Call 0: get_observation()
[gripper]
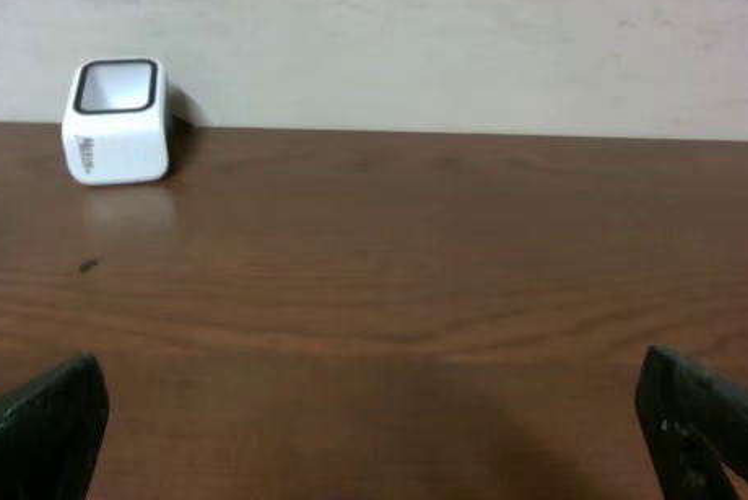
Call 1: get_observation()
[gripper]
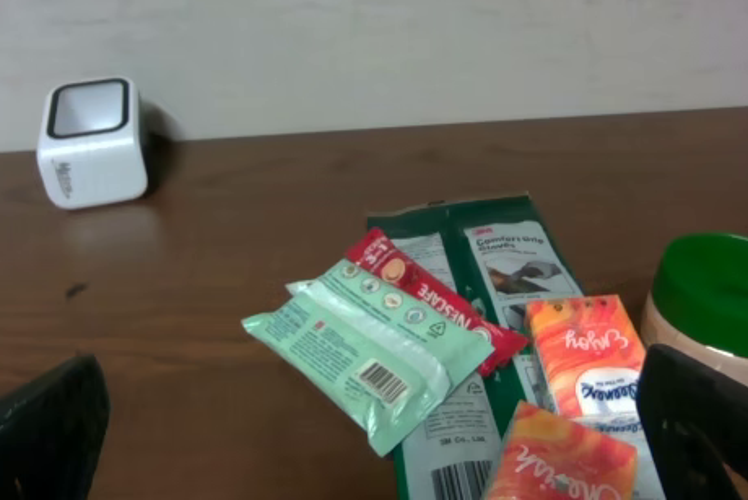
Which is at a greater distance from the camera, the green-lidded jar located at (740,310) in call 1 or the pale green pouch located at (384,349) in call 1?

pale green pouch

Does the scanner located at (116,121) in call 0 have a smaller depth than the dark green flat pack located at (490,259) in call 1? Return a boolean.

false

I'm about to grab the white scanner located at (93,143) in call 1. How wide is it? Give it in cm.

9.1

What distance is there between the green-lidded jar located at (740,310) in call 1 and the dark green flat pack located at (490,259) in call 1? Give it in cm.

15.9

